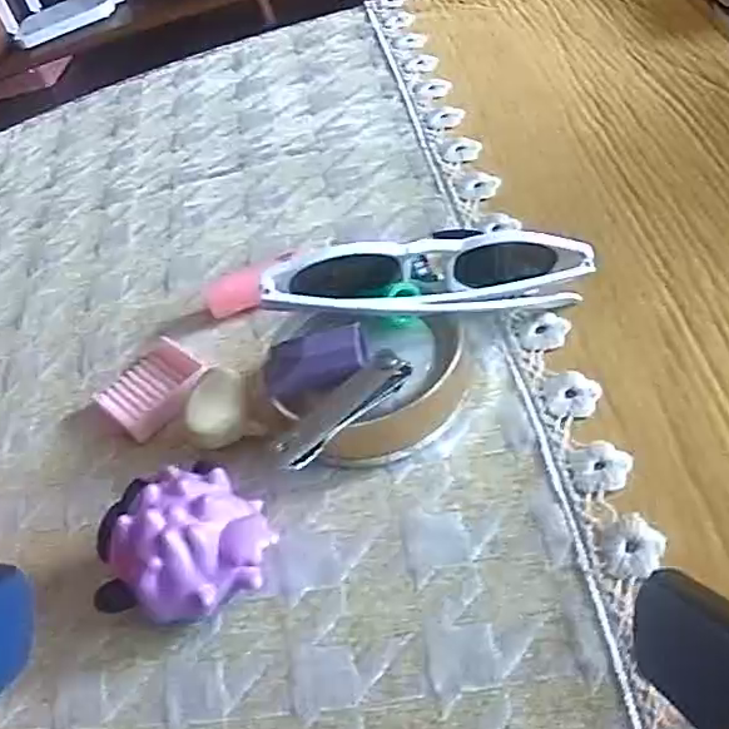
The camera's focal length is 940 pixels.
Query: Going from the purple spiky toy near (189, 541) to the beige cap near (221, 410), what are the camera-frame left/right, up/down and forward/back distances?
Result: 0.2 cm right / 3.7 cm up / 6.6 cm forward
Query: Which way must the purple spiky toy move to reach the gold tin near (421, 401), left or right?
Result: Right
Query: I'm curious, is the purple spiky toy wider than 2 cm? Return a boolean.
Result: True
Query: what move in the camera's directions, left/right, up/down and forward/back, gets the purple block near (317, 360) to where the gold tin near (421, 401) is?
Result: 3.6 cm right / 1.4 cm down / 0.7 cm back
